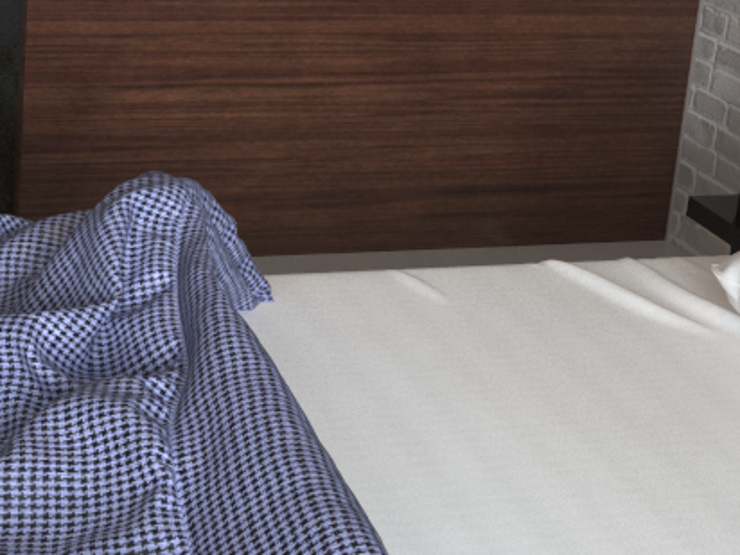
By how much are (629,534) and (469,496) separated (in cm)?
17

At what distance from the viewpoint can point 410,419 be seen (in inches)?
75.7

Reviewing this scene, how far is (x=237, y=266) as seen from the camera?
213 cm

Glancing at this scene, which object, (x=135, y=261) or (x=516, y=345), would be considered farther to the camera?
(x=516, y=345)

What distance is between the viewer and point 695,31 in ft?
11.9

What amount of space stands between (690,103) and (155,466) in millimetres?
2445

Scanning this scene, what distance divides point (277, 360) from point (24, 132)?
1.34 m

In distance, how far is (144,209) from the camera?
1.81 m

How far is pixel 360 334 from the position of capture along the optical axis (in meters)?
2.12

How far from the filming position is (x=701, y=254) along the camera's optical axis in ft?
12.1

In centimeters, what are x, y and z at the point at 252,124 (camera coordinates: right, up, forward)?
(-25, 32, 334)

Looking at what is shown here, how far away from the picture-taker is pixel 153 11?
316 cm

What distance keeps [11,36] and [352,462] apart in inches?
66.0

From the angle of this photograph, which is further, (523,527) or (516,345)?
(516,345)

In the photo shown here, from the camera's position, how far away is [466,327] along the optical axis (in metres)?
2.18

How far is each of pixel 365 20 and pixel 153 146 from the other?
1.71 feet

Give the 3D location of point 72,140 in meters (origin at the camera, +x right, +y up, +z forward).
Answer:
(-0.61, 0.27, 3.21)

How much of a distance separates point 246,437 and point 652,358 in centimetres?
83

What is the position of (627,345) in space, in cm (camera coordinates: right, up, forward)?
(33, -8, 218)

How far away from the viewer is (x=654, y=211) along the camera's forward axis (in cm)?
378
